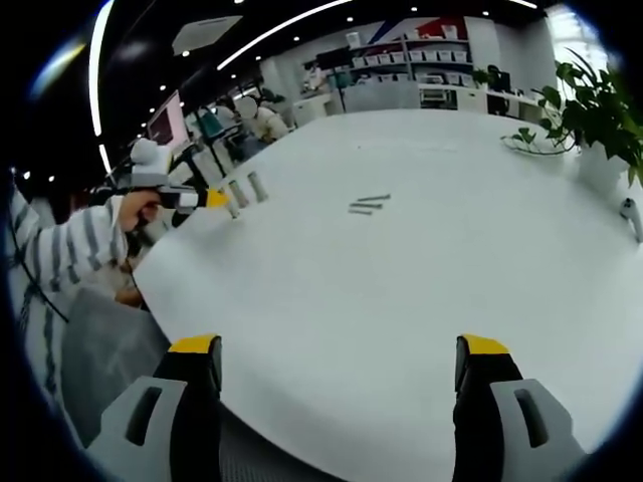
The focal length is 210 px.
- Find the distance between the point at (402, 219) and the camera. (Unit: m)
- The depth is 0.280 m.
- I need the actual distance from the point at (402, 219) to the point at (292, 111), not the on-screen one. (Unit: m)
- Best guess: 3.319 m.
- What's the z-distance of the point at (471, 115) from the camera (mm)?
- 638 mm.
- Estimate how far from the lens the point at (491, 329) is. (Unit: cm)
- It's about 14.4 cm away.
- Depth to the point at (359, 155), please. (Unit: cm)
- 48.7 cm, roughly.
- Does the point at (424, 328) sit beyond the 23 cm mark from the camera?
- No
